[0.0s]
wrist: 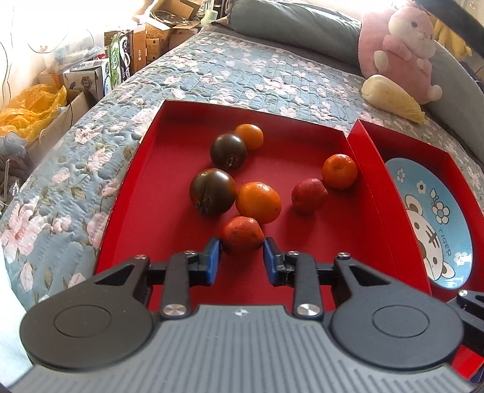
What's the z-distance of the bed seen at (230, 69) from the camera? 15.7 in
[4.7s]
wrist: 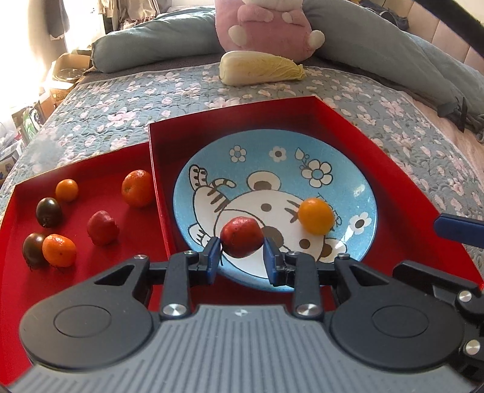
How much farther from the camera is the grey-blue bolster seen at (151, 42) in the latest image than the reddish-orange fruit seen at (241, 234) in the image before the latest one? 16.2 in
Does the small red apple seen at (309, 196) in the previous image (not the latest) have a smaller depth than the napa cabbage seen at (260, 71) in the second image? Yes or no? Yes
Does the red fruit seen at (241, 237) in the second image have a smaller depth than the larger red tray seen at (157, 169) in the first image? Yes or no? Yes
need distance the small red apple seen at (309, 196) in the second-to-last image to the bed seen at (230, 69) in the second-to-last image 12.7 in
